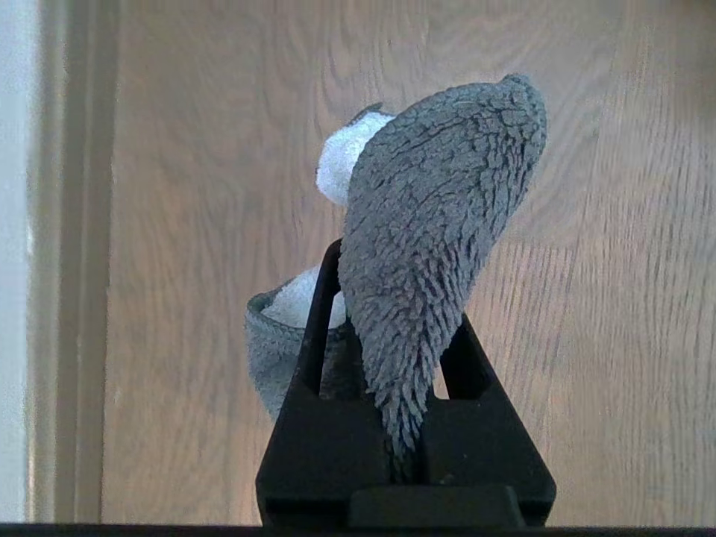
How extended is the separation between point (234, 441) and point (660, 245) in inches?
14.50

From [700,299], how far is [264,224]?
32.3 cm

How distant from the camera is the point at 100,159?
39.7 centimetres

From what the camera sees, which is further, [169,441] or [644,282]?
[169,441]

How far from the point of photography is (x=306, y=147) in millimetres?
378

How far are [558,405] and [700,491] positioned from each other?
4.69 inches

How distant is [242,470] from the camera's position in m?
0.421

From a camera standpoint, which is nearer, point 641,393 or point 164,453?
point 641,393

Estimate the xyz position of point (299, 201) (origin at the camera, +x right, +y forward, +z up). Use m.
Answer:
(-0.047, 0.382, 0.052)

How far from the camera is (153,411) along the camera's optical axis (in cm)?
42.5

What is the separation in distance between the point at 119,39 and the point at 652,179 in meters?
0.416

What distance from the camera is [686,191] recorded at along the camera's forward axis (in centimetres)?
34.0

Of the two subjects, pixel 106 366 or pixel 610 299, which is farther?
pixel 106 366

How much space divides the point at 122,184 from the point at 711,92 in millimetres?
441

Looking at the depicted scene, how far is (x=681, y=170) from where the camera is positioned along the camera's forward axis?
339 mm

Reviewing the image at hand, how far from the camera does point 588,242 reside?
352 mm

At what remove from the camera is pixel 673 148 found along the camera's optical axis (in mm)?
339

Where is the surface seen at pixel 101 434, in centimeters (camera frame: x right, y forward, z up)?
(-24.0, 43.6, -15.5)

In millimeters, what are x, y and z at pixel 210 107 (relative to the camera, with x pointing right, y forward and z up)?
(-119, 385, 129)

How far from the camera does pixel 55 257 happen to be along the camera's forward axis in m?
0.386

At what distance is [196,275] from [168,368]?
0.090 m
